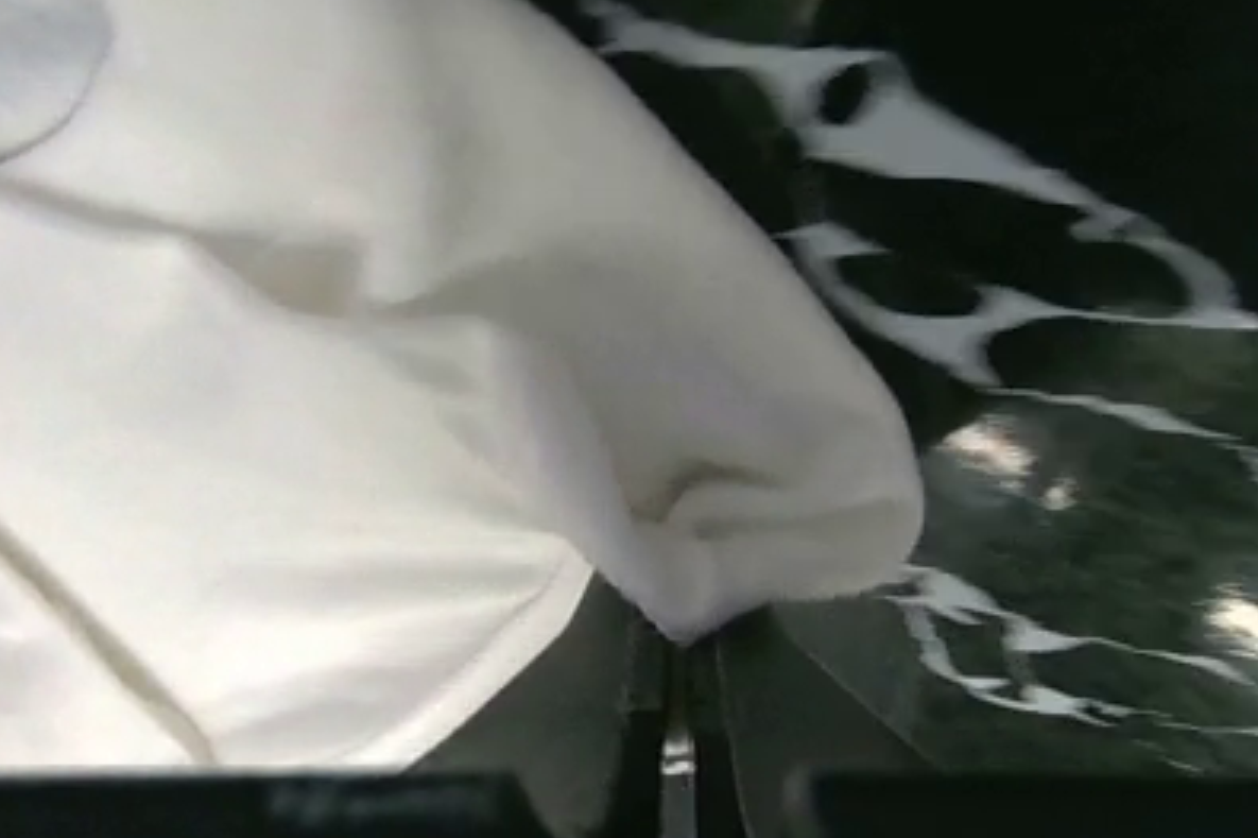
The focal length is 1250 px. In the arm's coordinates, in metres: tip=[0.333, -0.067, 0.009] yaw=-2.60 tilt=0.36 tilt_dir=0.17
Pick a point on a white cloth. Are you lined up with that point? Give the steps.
White cloth: pixel (224, 342)
Spot straight below the gripper: (679, 558)
Error right in the image ≈ -0.053 m
Error up in the image ≈ 0.024 m
Image right, in the arm's axes = (cos(yaw), sin(yaw)) = (cos(-2.60), sin(-2.60)) = (-0.857, -0.516)
Image up, in the arm's axes = (-sin(yaw), cos(yaw)) = (0.516, -0.857)
Move = error right × image right + error up × image up = -0.053 × (-0.857, -0.516) + 0.024 × (0.516, -0.857) = (0.058, 0.007) m
Goal = tip + move = (0.333, -0.067) + (0.058, 0.007) = (0.391, -0.060) m
Length of the move = √(0.058² + 0.007²) = 0.058 m
Lined up (within 0.02 m)? 0.058 ≥ 0.02, so no
